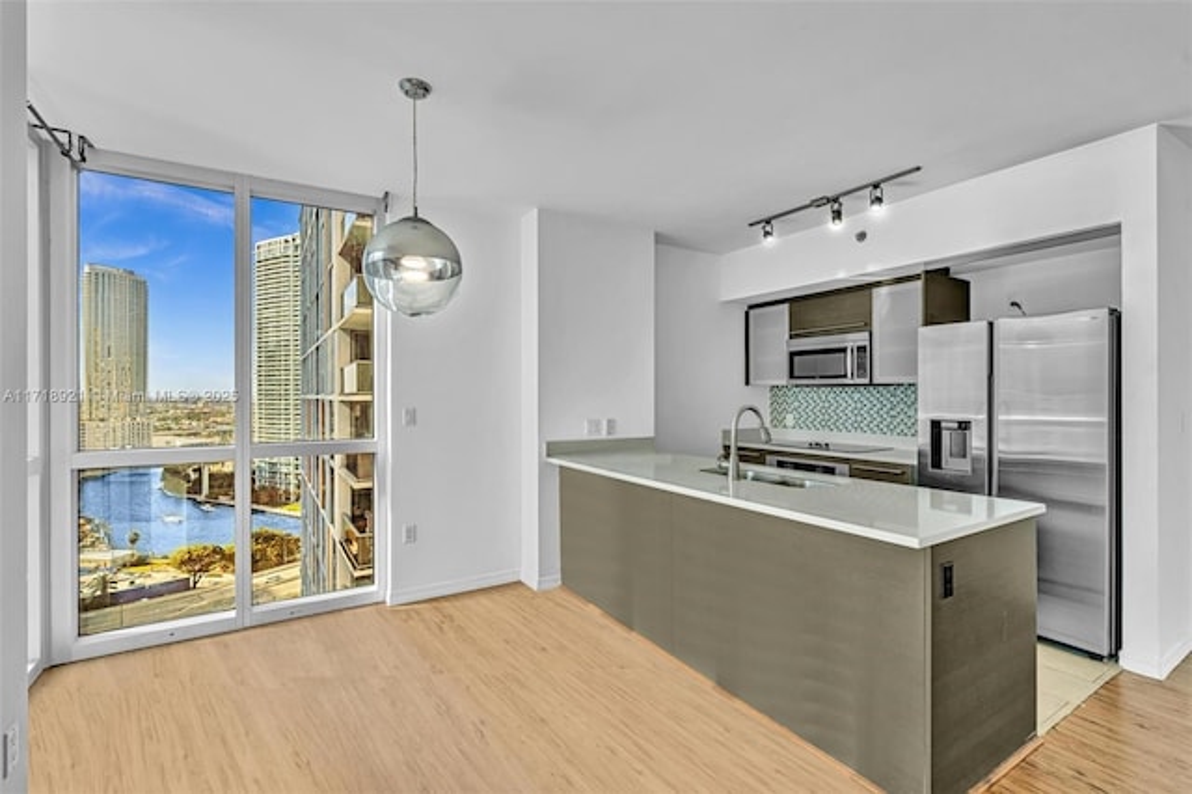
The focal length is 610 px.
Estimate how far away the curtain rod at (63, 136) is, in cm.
285.2
